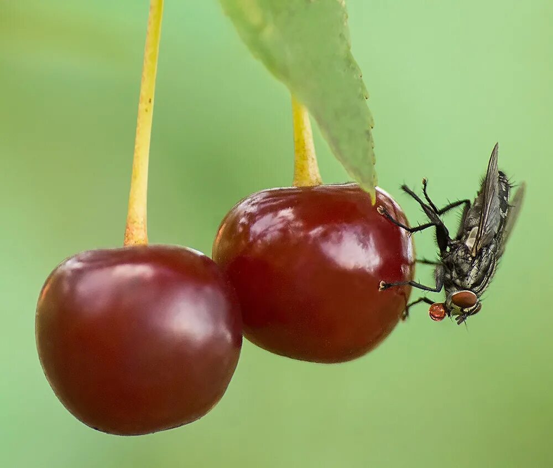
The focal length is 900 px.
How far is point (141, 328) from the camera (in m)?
0.07
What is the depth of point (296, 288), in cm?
7.3
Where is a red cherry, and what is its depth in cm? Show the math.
Position in the image: (139, 337)
Endpoints: (37, 337), (240, 337)
Apparent size = 240 - 37 = 203 px
Actual size ≈ 1.5 cm
Distance from the camera = focal length * actual size / apparent size = 900 * 1.5 / 203 = 6.7 cm
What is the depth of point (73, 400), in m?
0.07
